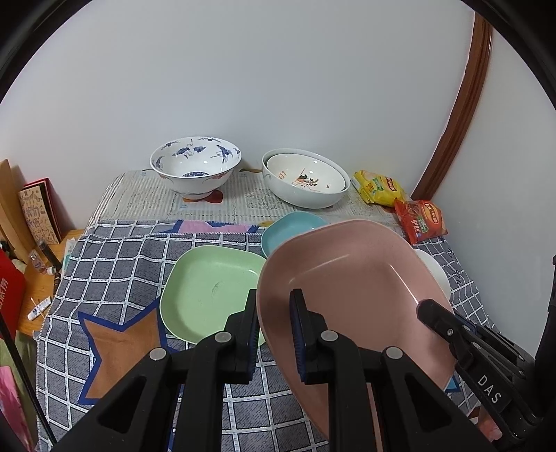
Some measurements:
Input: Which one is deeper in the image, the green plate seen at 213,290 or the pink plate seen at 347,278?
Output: The green plate is further away.
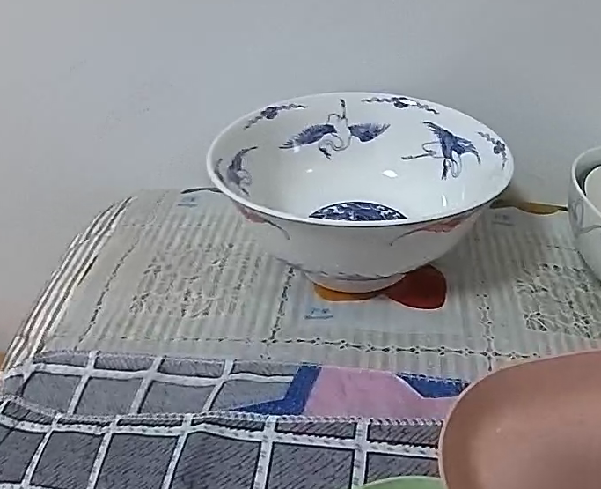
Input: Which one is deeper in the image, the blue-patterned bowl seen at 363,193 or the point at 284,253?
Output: The blue-patterned bowl seen at 363,193 is further away.
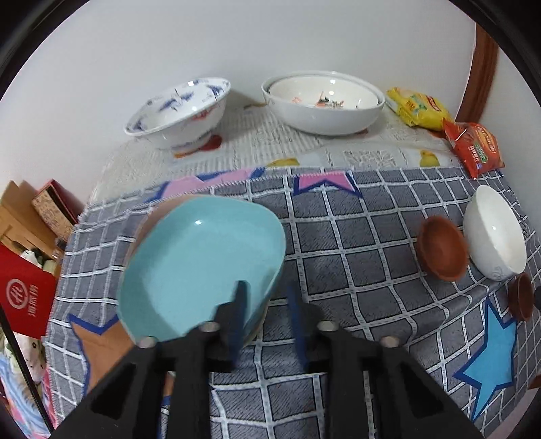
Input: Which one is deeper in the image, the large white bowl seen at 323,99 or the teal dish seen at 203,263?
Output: The large white bowl is further away.
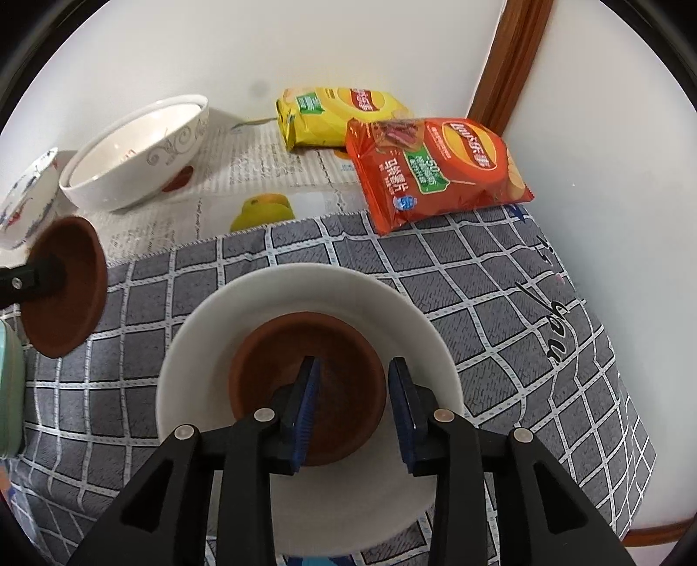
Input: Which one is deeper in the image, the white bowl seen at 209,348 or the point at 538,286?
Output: The point at 538,286 is further away.
